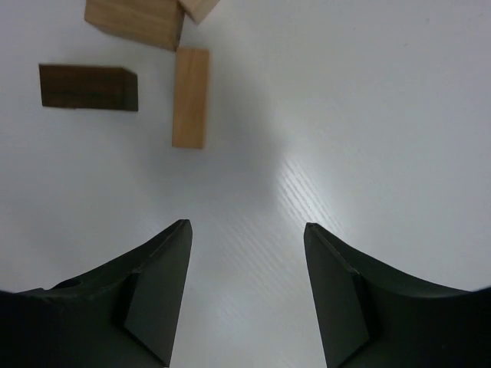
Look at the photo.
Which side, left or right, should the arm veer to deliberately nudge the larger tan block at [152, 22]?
left
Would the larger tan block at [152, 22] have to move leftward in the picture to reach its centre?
no
